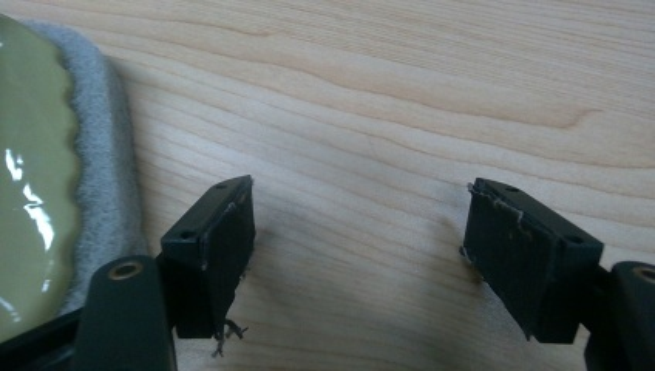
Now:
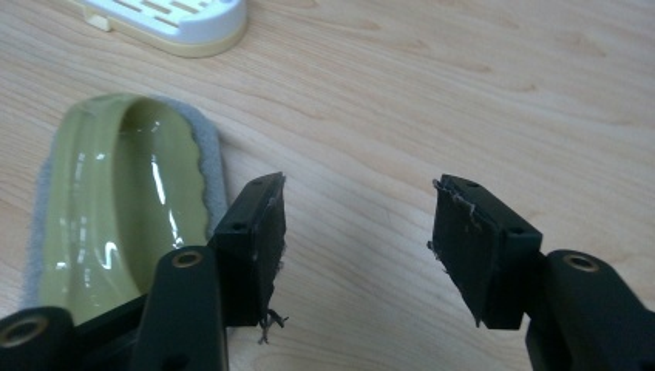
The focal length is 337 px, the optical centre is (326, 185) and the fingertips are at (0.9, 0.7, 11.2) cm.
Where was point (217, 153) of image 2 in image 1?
[100, 82]
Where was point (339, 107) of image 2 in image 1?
[291, 19]
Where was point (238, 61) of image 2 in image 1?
out of view
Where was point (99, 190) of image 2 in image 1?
out of view
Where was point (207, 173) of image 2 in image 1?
[83, 109]
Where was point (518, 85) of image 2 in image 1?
out of view
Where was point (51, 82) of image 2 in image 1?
out of view
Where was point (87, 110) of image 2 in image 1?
out of view
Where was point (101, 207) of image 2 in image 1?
out of view
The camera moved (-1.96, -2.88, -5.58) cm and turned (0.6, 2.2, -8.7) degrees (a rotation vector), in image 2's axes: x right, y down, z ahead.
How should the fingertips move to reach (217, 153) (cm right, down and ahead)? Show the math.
In image 1: (100, 82)
Lens distortion: small
Without the rotation = (100, 82) rotated by (-0.6, -2.2, 8.7) degrees = (100, 49)
Parallax in x = 100 - 217 = -117 px
Pixels from centre = 100 - 326 = -226 px
Depth = (focal length * move right - pixels from centre * move ahead) / parallax = (337 * (-1.96) - (-226) * (-5.58)) / (-117) = (-660.52 - 1261.08) / (-117) = -1921.6 / (-117) = 16.4 cm
Right of the camera = (x - centre x) * depth / focal length = (217 - 326) * 16.4 / 337 = -5.3 cm
Down from the camera = (y - centre y) * depth / focal length = (153 - 185) * 16.4 / 337 = -1.6 cm
From the fingertips = (right, down, depth) - fingertips = (-5.3, -1.6, 16.4) - (0.9, 0.7, 11.2) = (-6.2, -2.3, 5.2) cm
Between the fingers? no
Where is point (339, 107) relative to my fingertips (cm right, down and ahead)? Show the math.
In image 1: (291, 19)
Lens distortion: small
Without the rotation = (291, 19) rotated by (-0.6, -2.2, 8.7) degrees = (303, 18)
Parallax in y = 18 - 107 = -89 px
Pixels from centre = 18 - 185 = -167 px
Depth = (focal length * move down - pixels from centre * move ahead) / parallax = (337 * (-2.88) - (-167) * (-5.58)) / (-89) = (-970.56 - 931.86) / (-89) = -1902.42 / (-89) = 21.4 cm
Right of the camera = (x - centre x) * depth / focal length = (339 - 326) * 21.4 / 337 = 0.8 cm
Down from the camera = (y - centre y) * depth / focal length = (107 - 185) * 21.4 / 337 = -5.0 cm
From the fingertips = (right, down, depth) - fingertips = (0.8, -5.0, 21.4) - (0.9, 0.7, 11.2) = (-0.1, -5.7, 10.2) cm
Between the fingers? no
